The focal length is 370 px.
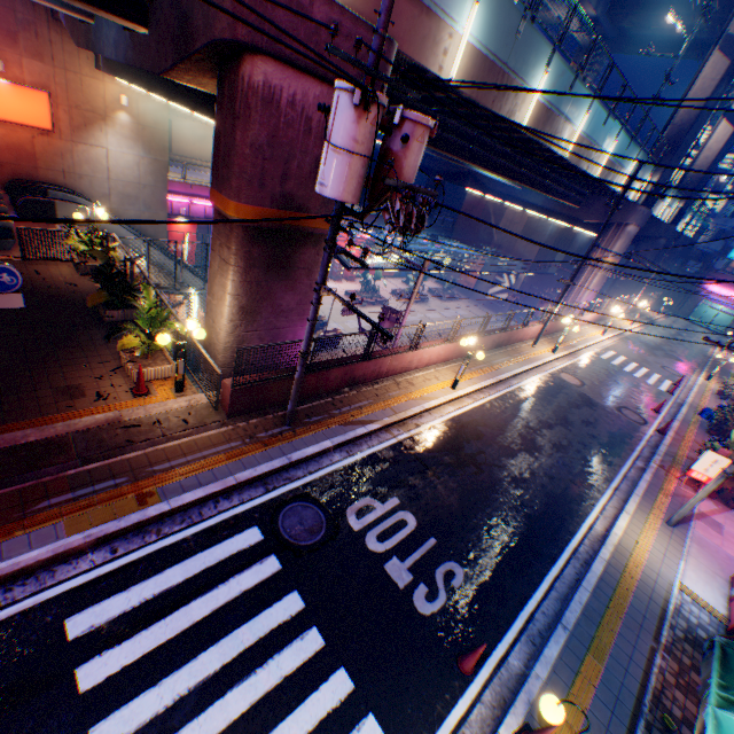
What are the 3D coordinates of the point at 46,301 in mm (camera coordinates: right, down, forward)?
(-10072, -2072, 11531)

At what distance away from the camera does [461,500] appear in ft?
33.0

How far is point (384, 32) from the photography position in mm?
5973

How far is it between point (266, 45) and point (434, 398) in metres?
10.9

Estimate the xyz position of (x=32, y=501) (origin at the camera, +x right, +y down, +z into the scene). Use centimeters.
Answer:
(-607, 245, 666)

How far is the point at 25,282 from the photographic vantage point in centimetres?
1204

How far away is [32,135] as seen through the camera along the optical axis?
17.5 m

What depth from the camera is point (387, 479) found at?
989cm

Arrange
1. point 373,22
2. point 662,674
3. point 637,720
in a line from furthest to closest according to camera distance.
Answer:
point 373,22, point 662,674, point 637,720

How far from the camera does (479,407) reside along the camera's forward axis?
14.5 metres

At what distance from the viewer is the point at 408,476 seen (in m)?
10.2

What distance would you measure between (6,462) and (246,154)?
7774 mm

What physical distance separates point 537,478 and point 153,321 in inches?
484

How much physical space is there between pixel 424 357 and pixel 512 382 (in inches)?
204

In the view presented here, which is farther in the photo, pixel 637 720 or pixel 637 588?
pixel 637 588

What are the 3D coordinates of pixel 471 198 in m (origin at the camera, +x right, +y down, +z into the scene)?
(13.68, -21.90, 47.84)

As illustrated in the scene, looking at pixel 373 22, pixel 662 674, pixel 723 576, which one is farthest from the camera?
pixel 723 576

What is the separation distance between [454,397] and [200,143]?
4652 cm

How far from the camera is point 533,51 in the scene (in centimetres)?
1273

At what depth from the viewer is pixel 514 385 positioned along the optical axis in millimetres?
17141

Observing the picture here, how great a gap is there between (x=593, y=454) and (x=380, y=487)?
9.45 meters

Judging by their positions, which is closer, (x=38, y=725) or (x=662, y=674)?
(x=38, y=725)

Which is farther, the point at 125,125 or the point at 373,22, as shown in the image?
the point at 125,125
